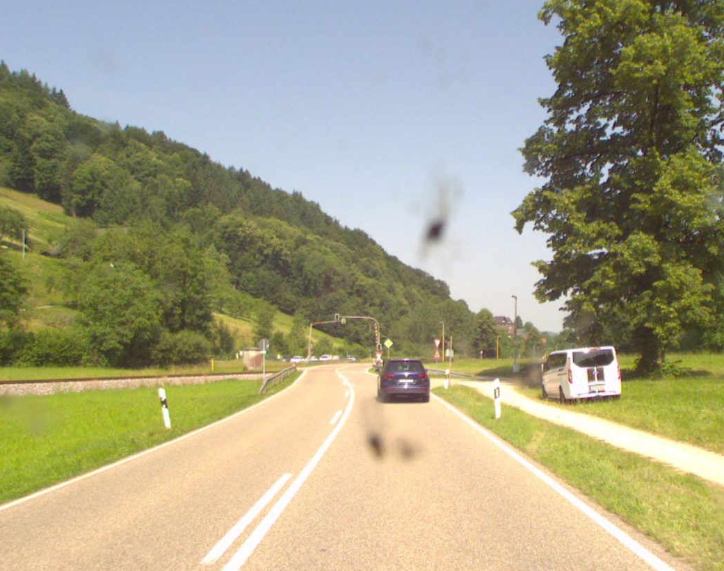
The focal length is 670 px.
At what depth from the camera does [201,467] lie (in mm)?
10202

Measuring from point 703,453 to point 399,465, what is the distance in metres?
5.33

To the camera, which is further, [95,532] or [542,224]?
[542,224]

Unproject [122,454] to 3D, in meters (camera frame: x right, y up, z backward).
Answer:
(-4.26, -3.00, -12.06)

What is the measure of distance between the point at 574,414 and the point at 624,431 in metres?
4.20

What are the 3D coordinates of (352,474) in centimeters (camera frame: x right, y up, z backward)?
(-10, -260, -916)

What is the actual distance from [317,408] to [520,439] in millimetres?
11258

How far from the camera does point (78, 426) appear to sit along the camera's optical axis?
1997 centimetres

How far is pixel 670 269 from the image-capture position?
2973 centimetres

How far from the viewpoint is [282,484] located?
8488 millimetres

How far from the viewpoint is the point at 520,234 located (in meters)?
40.1

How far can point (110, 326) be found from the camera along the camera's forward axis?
74131mm

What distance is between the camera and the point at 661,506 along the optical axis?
6453 mm

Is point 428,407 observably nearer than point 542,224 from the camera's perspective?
Yes

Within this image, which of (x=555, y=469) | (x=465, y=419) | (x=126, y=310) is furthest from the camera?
(x=126, y=310)

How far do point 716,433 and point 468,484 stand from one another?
6213 millimetres

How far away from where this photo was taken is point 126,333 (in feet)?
242

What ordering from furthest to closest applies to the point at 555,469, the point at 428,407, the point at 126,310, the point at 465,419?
the point at 126,310 → the point at 428,407 → the point at 465,419 → the point at 555,469

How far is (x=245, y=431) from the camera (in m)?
15.7

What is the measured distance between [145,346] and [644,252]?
61948mm

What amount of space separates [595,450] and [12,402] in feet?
92.6

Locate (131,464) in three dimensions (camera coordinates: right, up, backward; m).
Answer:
(-3.71, -2.88, -10.92)

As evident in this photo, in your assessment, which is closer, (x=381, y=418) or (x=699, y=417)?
(x=699, y=417)
